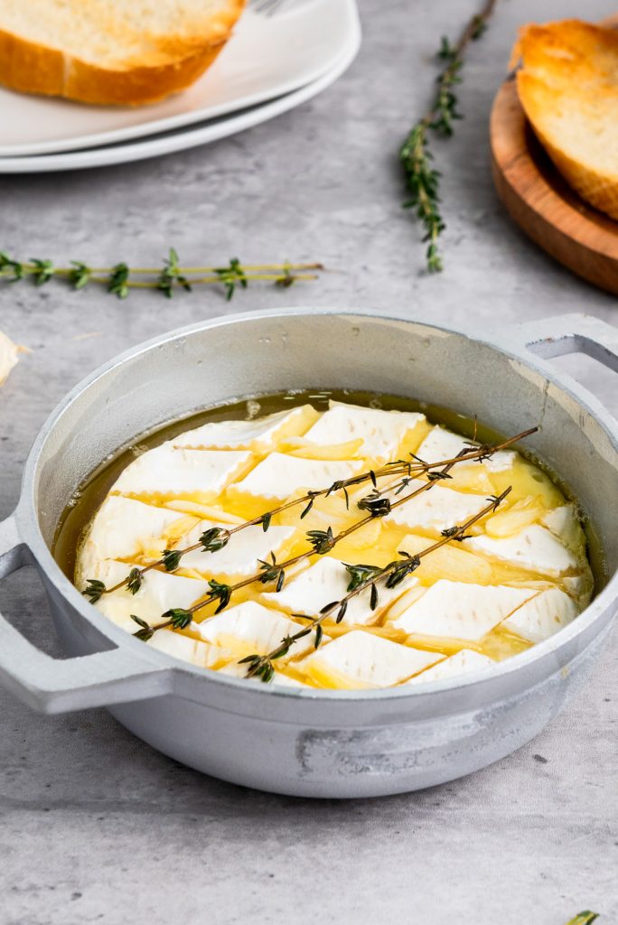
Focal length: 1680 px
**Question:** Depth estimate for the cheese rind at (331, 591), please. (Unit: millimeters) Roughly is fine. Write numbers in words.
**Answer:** three hundred eighty-five millimetres

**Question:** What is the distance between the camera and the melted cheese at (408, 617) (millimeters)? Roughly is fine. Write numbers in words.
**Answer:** three hundred seventy-eight millimetres

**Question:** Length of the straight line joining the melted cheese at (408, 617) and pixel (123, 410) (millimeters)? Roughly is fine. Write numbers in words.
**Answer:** one hundred nine millimetres

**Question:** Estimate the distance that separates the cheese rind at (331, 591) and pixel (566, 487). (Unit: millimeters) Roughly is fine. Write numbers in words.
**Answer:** eighty-five millimetres

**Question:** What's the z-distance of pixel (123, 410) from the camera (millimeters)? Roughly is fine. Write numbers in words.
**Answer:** four hundred forty-four millimetres

